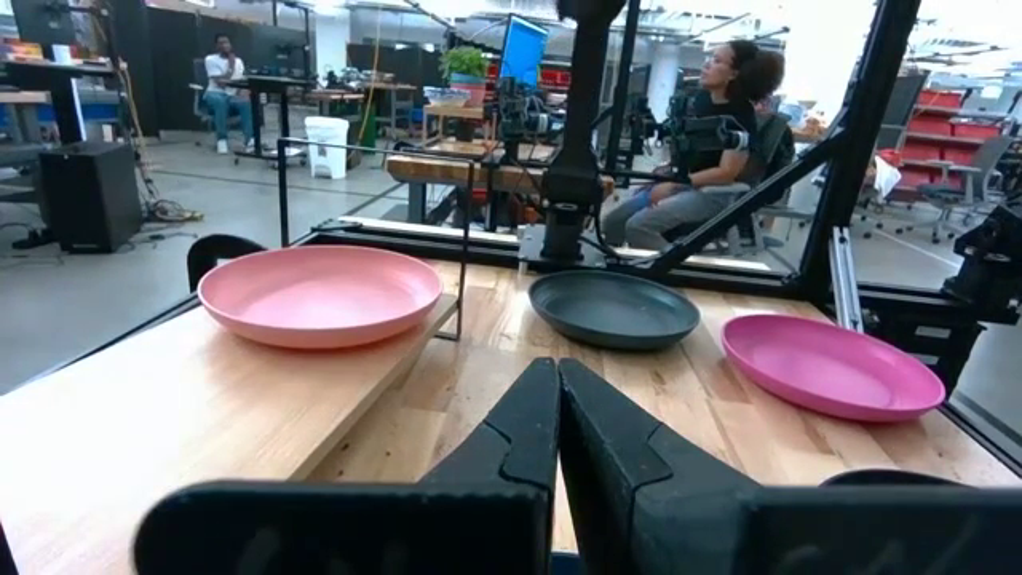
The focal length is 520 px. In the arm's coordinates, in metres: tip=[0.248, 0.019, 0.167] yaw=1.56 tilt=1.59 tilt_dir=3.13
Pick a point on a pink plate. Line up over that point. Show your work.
Pink plate: at (316, 296)
Where the gripper would land: below the image
Offset right in the image ≈ -0.190 m
Offset up in the image ≈ 0.368 m
Image right, in the arm's axes = (cos(yaw), sin(yaw)) = (cos(1.56), sin(1.56)) = (0.011, 1.000)
Image up, in the arm's axes = (-sin(yaw), cos(yaw)) = (-1.000, 0.011)
Move = offset right * image right + offset up * image up = -0.190 * (0.011, 1.000) + 0.368 * (-1.000, 0.011) = (-0.370, -0.186) m
New position = tip + move = (0.248, 0.019) + (-0.370, -0.186) = (-0.122, -0.167) m
Length of the move = sqrt((-0.370)^2 + (-0.186)^2) = 0.414 m
Lined up already (within 0.02 m)? 0.414 >= 0.02, so no
